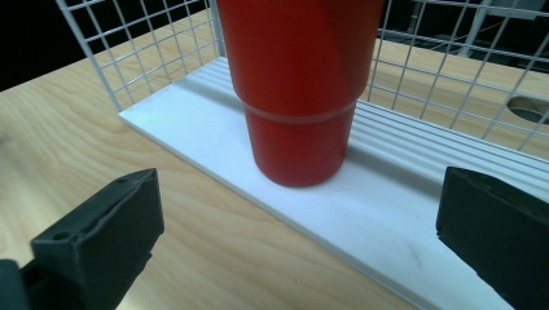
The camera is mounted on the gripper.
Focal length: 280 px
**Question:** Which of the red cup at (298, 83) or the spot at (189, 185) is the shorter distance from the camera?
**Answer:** the red cup at (298, 83)

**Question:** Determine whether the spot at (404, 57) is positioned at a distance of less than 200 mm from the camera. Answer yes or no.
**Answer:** no

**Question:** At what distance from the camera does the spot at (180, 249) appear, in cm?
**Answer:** 19.4 cm

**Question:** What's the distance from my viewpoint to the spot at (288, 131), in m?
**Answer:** 0.176 m

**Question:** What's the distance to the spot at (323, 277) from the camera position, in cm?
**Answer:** 17.6 cm

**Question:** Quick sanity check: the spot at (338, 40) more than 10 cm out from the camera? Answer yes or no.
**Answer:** yes

